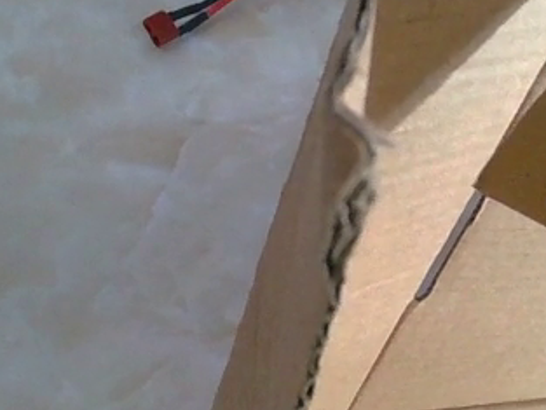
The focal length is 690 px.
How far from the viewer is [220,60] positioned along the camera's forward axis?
0.321 metres

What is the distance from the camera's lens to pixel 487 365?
0.644 ft

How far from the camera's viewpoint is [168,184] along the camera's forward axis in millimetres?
271

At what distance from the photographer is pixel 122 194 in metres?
0.264

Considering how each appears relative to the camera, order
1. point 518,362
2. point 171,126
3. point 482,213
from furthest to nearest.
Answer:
1. point 171,126
2. point 518,362
3. point 482,213

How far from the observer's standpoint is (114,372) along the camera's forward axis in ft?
0.720

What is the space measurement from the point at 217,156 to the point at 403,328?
0.138 meters

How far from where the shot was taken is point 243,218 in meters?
0.268

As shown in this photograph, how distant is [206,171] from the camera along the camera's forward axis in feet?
0.915

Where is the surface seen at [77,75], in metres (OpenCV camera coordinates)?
(-0.083, -0.055, 0.296)

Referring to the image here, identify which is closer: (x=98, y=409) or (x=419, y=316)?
(x=419, y=316)

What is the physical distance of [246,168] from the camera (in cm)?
28.4

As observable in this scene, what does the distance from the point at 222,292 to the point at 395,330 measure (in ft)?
0.306

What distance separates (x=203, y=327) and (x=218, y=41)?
15.1 centimetres

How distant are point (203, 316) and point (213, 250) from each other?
2.8 centimetres

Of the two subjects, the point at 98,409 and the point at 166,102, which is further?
the point at 166,102

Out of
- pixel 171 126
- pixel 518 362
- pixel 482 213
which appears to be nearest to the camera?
pixel 482 213

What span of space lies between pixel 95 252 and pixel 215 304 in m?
0.047

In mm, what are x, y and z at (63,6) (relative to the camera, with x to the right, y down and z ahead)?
(-97, -92, 322)

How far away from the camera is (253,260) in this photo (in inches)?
10.11

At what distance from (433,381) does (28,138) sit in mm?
178

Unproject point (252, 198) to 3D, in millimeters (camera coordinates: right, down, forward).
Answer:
(-8, -2, 275)
